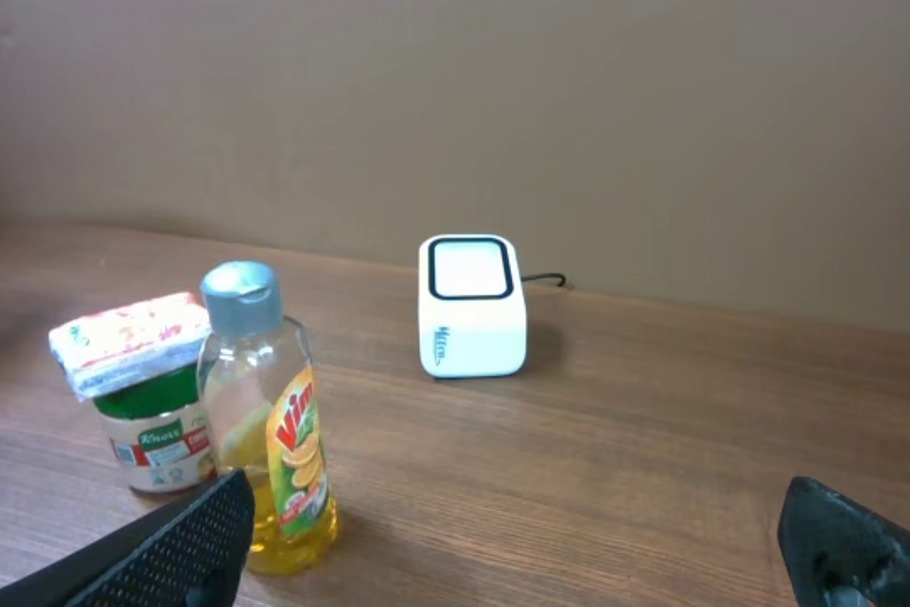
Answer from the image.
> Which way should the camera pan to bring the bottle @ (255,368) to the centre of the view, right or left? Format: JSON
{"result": "left"}
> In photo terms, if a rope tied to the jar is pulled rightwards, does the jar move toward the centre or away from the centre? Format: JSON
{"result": "toward the centre"}
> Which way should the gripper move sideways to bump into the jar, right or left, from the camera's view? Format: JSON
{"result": "left"}
